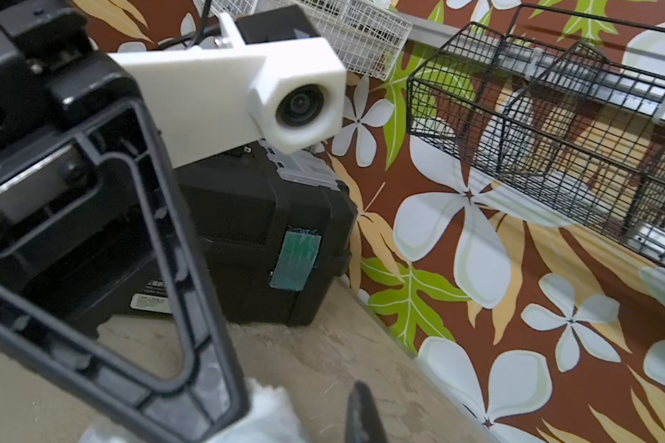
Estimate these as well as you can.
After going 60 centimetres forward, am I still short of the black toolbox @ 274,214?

Nope

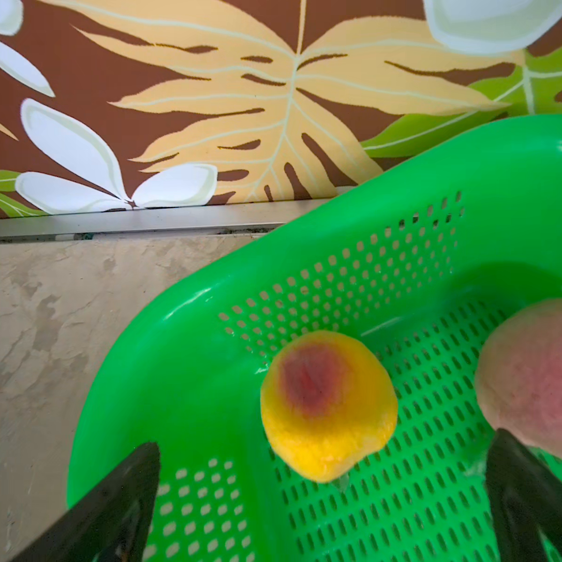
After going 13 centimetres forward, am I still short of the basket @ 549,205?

Nope

